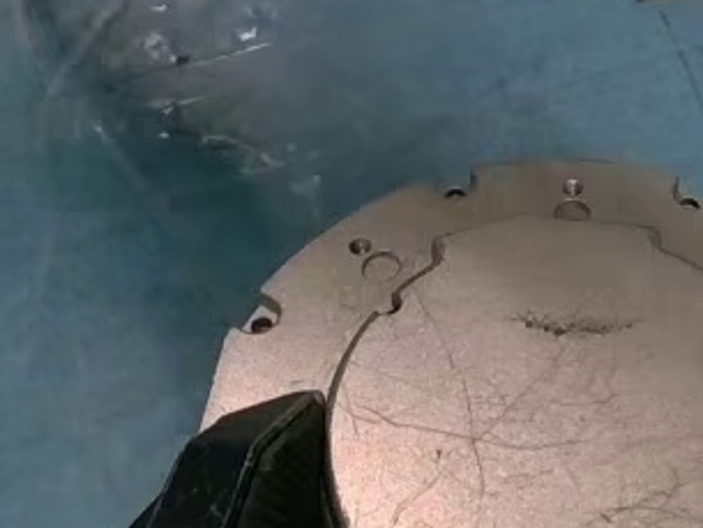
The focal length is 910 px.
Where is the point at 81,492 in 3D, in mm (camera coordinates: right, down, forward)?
(-45, 39, 158)

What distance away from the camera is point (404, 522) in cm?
9.0

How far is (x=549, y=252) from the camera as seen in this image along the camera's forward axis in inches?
4.29

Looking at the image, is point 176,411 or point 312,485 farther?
point 176,411

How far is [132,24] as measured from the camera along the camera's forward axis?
22.9 cm

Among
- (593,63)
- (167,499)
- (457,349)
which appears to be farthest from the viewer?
(593,63)

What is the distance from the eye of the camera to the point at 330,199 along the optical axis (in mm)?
188

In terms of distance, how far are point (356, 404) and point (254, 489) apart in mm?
22

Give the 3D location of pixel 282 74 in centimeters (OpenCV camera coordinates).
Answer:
(-1.5, -4.2, 21.1)

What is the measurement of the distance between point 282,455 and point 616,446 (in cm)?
3.4

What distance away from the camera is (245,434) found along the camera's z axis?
88 millimetres

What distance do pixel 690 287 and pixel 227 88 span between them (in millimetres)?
133

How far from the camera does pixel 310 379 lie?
0.107m

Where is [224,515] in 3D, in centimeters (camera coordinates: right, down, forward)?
(-1.0, 2.0, 7.4)

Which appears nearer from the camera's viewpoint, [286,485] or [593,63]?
[286,485]

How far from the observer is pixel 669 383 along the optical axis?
0.312ft

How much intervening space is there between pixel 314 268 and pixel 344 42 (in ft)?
0.356

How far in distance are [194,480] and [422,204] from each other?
5.7 centimetres

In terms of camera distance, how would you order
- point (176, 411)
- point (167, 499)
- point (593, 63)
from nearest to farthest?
point (167, 499) < point (176, 411) < point (593, 63)

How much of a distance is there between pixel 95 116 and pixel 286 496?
0.487 ft

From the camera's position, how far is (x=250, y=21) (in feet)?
0.730

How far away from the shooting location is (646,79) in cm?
19.2

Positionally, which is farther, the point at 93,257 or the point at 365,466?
the point at 93,257
